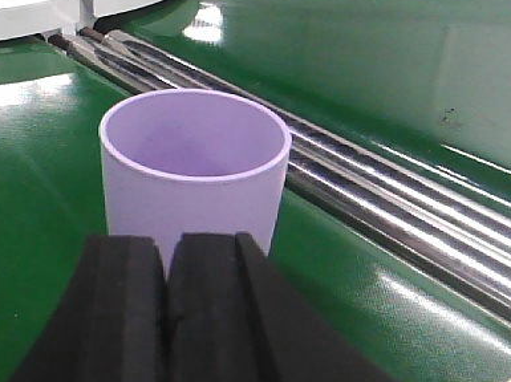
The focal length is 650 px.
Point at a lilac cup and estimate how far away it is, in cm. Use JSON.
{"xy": [194, 167], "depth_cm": 31.0}
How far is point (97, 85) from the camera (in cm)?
54.3
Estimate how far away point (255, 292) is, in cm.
9.5
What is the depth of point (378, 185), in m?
0.42
